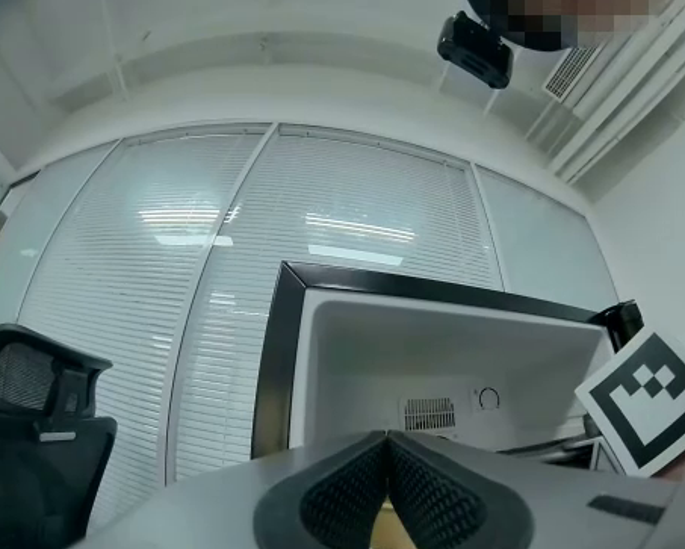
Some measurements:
Q1. Give an estimate of the distance between the spot at pixel (344, 204) and the spot at pixel (220, 451). (in centimeters)
A1. 91.5

Q2. Which one is farther, camera-wise: the spot at pixel (191, 310) or the spot at pixel (481, 242)?
A2. spot at pixel (481, 242)

Q3. how far is the spot at pixel (277, 395) from the spot at pixel (481, 242) in real life
(in centimeters)
A3. 100.6

Q4. Under 7 cm from the camera, the spot at pixel (351, 282)? Return a boolean.
A4. False

